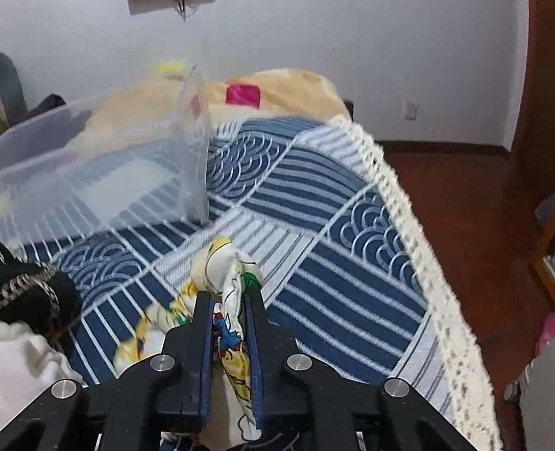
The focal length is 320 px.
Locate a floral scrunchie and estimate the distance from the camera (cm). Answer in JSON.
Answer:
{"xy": [229, 322], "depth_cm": 11.0}

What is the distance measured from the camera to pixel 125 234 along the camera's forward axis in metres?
0.208

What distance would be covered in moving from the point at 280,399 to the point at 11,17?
205.6 cm

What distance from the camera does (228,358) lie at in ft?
0.336

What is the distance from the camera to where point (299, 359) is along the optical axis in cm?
7.8

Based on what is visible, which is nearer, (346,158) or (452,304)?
(452,304)

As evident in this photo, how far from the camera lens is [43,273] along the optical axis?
5.49 inches

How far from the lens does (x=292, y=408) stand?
0.214 ft

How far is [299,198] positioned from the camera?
21.1 centimetres

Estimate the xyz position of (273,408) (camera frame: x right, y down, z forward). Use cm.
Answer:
(0.1, 4.2, 6.4)

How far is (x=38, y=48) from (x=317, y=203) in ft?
6.061

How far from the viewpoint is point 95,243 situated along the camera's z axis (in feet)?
0.665

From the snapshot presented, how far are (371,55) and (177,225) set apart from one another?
63.72 inches

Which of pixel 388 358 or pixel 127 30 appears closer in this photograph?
pixel 388 358

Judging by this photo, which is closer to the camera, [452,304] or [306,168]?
[452,304]

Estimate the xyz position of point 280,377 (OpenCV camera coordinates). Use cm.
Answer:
(0.2, 3.8, 7.4)

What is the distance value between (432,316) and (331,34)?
5.190 ft

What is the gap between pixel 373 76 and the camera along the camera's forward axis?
151.4 centimetres
